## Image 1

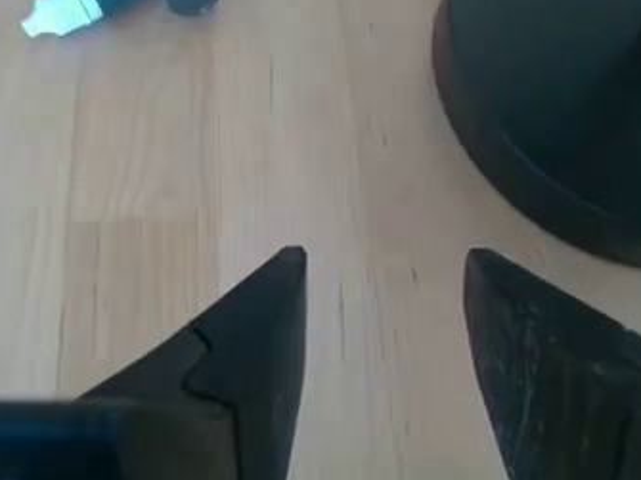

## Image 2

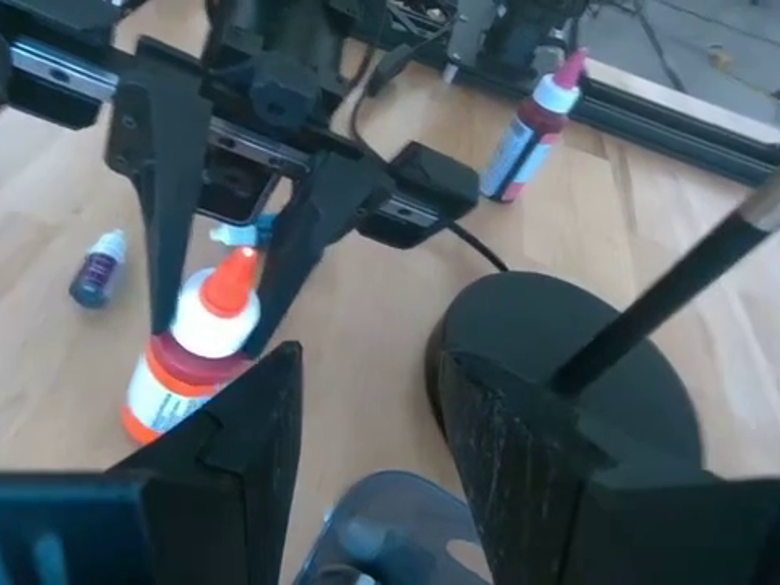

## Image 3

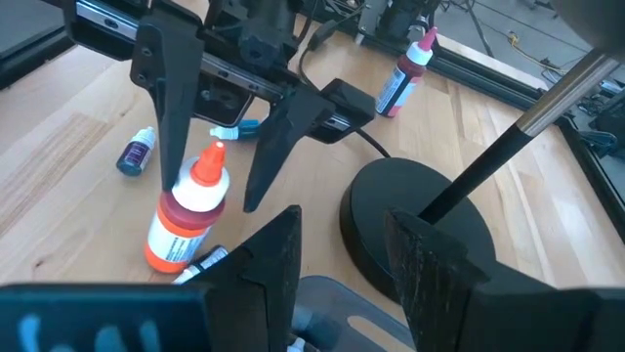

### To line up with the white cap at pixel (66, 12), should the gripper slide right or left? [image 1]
left

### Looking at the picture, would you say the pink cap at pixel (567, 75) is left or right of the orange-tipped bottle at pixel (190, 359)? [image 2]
right

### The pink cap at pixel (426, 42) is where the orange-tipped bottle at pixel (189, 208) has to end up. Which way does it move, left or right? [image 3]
right

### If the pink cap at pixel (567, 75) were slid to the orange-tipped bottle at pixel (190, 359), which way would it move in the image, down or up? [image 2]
down

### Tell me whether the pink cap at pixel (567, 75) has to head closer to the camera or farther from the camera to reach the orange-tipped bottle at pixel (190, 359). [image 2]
closer

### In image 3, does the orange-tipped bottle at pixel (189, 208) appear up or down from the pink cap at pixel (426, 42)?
down

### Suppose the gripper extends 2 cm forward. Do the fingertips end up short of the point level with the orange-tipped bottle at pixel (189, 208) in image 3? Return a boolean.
true

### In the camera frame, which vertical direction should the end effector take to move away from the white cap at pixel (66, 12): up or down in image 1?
down

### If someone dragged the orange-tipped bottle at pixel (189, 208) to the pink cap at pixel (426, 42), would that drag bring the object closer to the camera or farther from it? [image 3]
farther

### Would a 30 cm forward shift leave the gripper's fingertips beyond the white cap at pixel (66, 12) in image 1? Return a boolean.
true

